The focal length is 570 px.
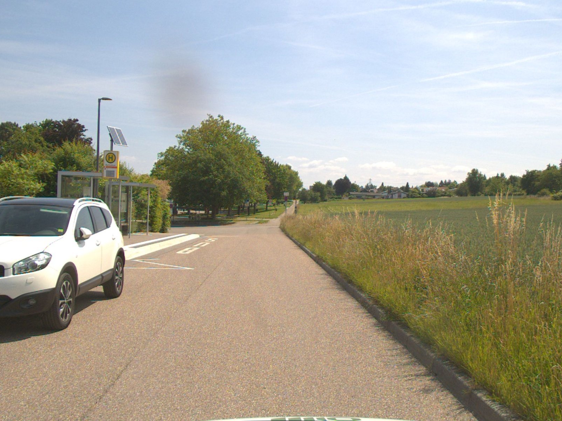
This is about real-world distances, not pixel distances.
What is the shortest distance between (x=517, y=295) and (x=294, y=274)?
912cm

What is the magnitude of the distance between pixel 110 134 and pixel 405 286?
1341 cm

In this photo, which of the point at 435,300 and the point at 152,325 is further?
the point at 152,325

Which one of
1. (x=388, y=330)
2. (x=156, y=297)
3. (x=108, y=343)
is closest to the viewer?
(x=108, y=343)

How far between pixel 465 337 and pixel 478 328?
294mm

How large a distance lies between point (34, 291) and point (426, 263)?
15.0 ft

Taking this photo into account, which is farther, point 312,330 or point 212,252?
point 212,252

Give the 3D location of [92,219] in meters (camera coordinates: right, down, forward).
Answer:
(-2.94, 0.13, 8.84)

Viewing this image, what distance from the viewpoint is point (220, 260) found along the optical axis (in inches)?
719

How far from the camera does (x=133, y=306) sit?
910 cm

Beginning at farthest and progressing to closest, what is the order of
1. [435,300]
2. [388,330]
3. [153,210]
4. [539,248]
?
1. [153,210]
2. [539,248]
3. [388,330]
4. [435,300]

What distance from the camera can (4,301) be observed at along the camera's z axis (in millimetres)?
6438

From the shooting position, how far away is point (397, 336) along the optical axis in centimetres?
694

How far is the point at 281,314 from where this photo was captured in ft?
27.5

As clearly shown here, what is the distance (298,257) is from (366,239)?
900 centimetres

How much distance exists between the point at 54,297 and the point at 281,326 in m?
2.84

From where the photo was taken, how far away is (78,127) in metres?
75.5

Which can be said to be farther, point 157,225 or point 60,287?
point 157,225

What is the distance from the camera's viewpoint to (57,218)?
9.59m

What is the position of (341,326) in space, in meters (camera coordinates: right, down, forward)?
(0.80, 1.47, 7.54)

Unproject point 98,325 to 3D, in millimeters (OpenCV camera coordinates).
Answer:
(-2424, 1452, 7544)

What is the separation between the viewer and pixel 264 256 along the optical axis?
65.6 ft

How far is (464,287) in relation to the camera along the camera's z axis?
5382 mm
